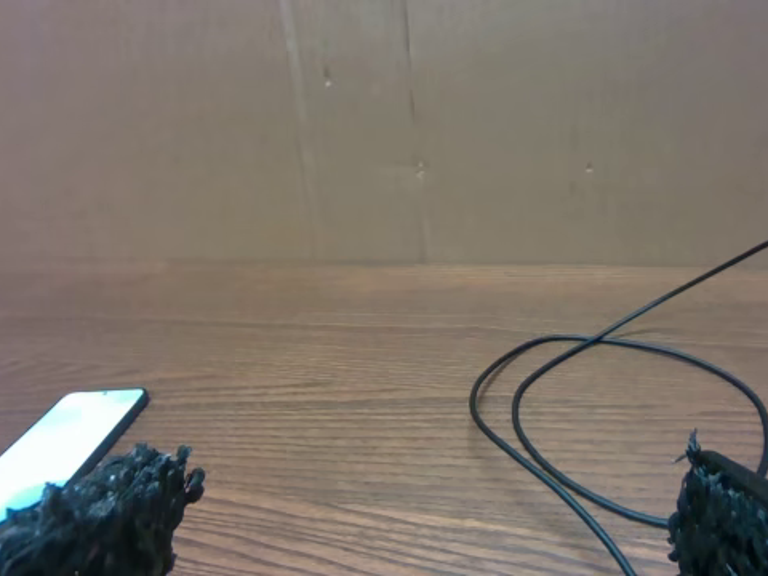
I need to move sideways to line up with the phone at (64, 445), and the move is 280 mm left.
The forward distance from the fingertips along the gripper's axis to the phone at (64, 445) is 227 mm.
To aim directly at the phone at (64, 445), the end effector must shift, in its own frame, down.
